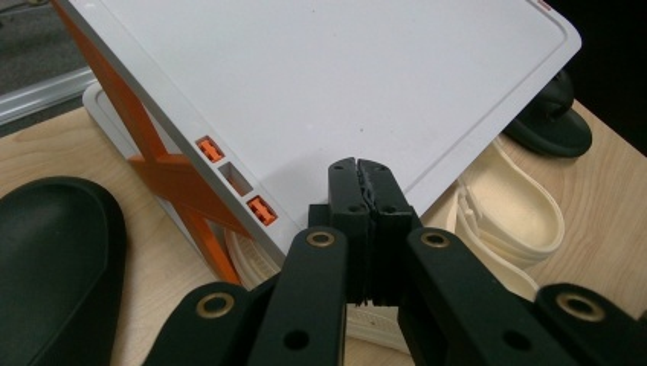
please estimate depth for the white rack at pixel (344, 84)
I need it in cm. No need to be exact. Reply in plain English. From the viewpoint of this photo, the white rack at pixel (344, 84) is 14 centimetres away.
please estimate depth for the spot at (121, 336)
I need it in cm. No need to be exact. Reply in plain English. From the viewpoint of this photo, the spot at (121, 336) is 22 centimetres away.
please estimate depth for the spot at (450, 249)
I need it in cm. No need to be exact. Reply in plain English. From the viewpoint of this photo, the spot at (450, 249) is 7 centimetres away.
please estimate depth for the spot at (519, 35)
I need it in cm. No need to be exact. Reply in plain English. From the viewpoint of this photo, the spot at (519, 35) is 19 centimetres away.
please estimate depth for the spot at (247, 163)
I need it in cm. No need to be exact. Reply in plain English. From the viewpoint of this photo, the spot at (247, 163) is 11 centimetres away.
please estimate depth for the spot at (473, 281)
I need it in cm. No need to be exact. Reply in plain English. From the viewpoint of this photo, the spot at (473, 281) is 6 centimetres away.
